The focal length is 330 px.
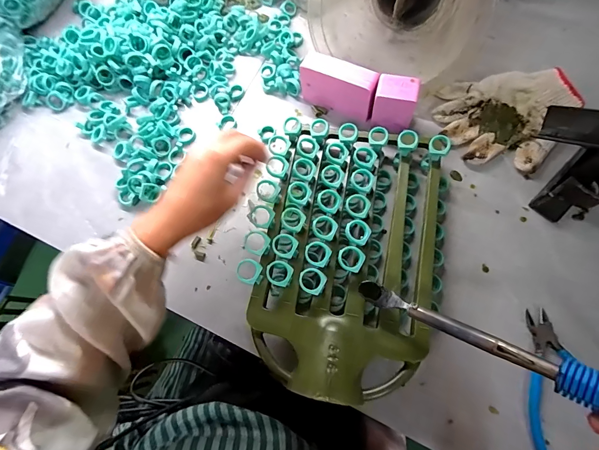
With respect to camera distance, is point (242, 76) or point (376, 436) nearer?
point (376, 436)

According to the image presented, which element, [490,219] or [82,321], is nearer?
[82,321]

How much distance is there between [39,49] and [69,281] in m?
0.53

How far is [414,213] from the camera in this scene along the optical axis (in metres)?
0.44

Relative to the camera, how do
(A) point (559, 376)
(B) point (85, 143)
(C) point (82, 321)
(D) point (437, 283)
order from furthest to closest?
(B) point (85, 143), (D) point (437, 283), (C) point (82, 321), (A) point (559, 376)

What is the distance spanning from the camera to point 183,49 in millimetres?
537

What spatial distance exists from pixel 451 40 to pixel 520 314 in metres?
0.35

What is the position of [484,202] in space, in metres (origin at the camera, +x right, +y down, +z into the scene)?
(0.249, -0.030, 0.442)

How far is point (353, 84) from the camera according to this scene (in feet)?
1.46

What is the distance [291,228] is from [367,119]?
0.22m

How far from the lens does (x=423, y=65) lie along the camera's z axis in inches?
18.57

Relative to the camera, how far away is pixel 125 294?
28.3 centimetres

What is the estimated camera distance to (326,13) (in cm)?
45.2

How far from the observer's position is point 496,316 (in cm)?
39.6

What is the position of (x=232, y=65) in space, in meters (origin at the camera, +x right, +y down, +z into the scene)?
(-0.112, -0.265, 0.546)

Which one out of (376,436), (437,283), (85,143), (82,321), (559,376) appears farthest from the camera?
(85,143)

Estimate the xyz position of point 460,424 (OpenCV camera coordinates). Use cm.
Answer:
(17.6, 21.9, 36.1)

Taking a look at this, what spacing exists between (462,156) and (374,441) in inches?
16.55

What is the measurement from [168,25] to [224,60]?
0.10 metres

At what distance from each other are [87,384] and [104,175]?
321 millimetres

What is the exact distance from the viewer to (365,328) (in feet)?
1.14

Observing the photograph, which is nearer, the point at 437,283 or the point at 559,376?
the point at 559,376

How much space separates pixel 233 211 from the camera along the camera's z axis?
1.530ft
